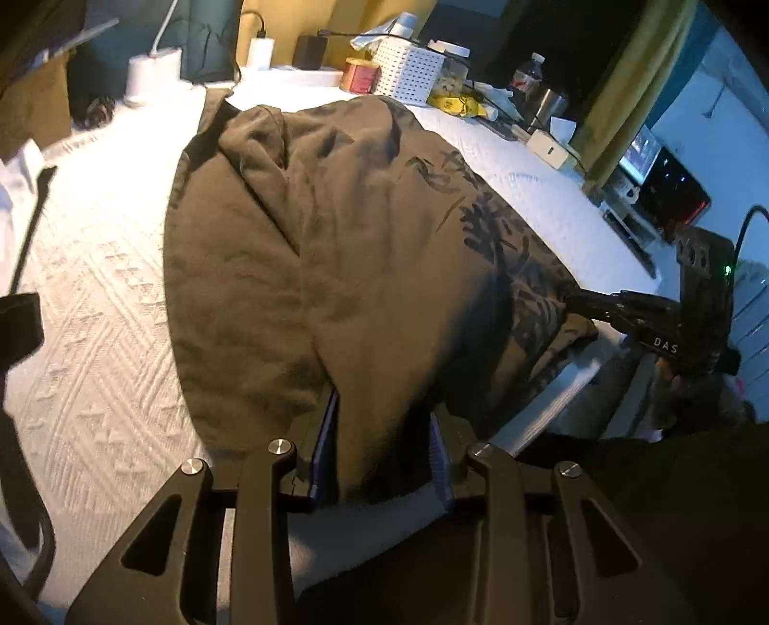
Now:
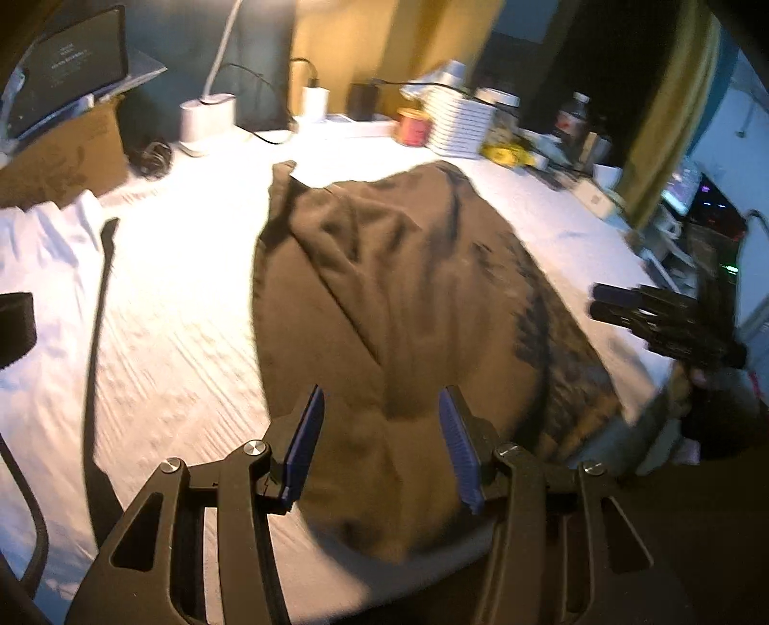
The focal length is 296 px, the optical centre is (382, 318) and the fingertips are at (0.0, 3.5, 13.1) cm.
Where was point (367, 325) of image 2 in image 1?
[289, 219]
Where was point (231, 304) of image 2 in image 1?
[148, 218]
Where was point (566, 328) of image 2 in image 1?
[527, 239]
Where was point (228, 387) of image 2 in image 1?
[133, 301]
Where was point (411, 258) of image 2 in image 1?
[343, 165]
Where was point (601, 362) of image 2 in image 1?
[571, 277]
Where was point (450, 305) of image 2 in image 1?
[385, 204]
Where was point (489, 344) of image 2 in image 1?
[431, 235]
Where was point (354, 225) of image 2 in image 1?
[285, 136]
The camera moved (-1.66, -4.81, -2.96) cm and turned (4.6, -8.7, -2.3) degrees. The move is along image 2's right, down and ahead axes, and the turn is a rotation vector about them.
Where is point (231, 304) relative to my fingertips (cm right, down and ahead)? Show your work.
Same point in image 1: (148, 218)
Lens distortion: too large to triangulate
Estimated depth ≈ 19.8 cm
Right of the camera ≈ -11.1 cm
Down from the camera ≈ -1.0 cm
From the fingertips = (right, down, depth) − fingertips = (-11.1, -1.0, 19.8) − (0.0, 3.5, 13.1) = (-11.1, -4.5, 6.7) cm
Between the fingers? no
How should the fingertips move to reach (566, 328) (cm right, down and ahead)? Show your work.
Same point in image 1: (527, 239)
Lens distortion: too large to triangulate
Estimated depth ≈ 24.1 cm
Right of the camera ≈ 17.5 cm
Down from the camera ≈ 0.9 cm
From the fingertips = (right, down, depth) − fingertips = (17.5, 0.9, 24.1) − (0.0, 3.5, 13.1) = (17.5, -2.6, 11.0) cm
Between the fingers? no
